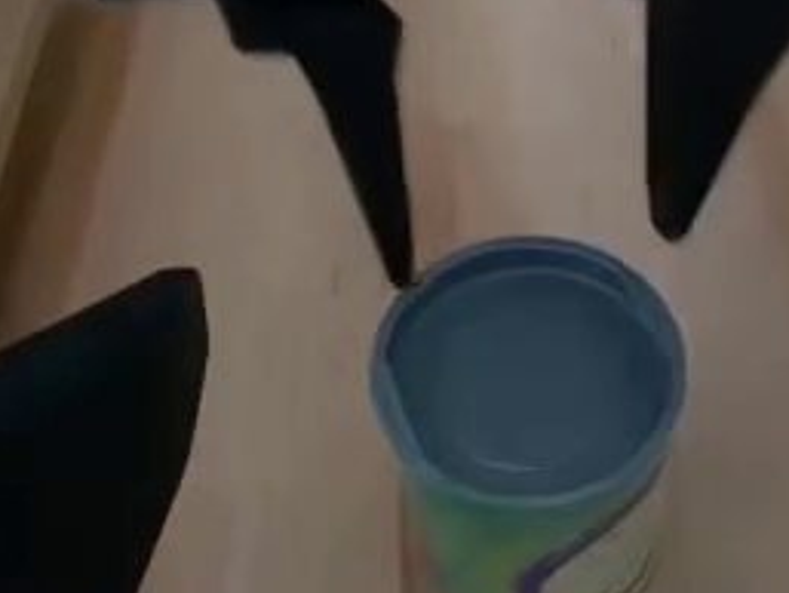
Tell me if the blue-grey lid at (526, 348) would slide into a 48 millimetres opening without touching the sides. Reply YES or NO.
NO

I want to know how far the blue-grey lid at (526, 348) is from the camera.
22 centimetres

